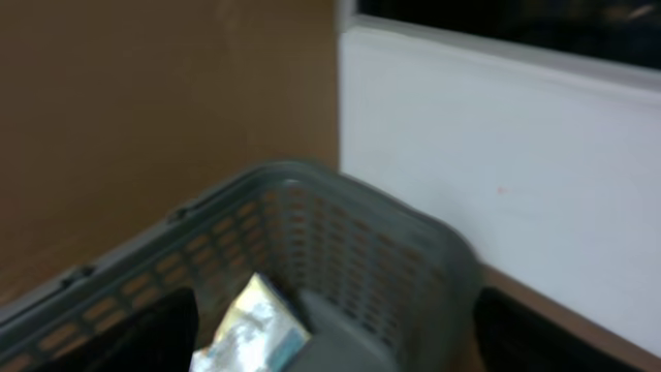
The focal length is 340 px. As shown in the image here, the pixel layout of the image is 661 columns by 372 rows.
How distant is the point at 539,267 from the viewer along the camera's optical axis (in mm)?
548

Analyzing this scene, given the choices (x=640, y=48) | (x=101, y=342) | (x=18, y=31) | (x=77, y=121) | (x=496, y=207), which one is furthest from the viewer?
(x=496, y=207)

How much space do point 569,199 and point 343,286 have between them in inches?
13.45

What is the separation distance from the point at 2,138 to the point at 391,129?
0.542 metres

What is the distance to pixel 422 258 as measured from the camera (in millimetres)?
345

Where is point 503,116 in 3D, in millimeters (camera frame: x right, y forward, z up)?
(245, 481, 101)

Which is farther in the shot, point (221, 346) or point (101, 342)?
point (221, 346)

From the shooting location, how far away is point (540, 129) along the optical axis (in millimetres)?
453

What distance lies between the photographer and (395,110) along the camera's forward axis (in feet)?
2.008

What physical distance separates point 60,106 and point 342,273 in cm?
38.9

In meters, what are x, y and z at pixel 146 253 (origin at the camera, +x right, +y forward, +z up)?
(-0.195, 0.346, -0.070)

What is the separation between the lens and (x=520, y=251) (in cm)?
56.1

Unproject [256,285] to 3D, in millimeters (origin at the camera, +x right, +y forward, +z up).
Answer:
(-110, 479, -142)

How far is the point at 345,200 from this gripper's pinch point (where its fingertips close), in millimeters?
299

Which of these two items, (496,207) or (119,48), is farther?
(496,207)

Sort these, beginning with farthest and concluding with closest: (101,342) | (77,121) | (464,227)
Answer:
(464,227) > (77,121) > (101,342)

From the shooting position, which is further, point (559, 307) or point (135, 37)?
point (559, 307)

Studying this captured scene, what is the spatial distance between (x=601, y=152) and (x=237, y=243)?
0.477 metres

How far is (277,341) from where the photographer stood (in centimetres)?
45.1

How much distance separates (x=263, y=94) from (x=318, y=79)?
0.138 meters

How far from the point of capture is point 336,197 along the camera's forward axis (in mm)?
400

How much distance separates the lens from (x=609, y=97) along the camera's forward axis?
15.23 inches

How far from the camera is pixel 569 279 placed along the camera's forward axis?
20.51 inches

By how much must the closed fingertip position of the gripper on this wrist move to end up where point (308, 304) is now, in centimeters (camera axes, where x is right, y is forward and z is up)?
(-4.0, 44.4, -15.6)

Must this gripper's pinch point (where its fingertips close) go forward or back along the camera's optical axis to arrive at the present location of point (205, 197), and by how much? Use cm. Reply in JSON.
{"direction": "forward", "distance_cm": 28.9}

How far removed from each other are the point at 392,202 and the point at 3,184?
0.420 m

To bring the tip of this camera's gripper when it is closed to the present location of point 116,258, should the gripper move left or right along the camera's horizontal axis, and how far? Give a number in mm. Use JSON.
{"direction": "left", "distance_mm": 212}
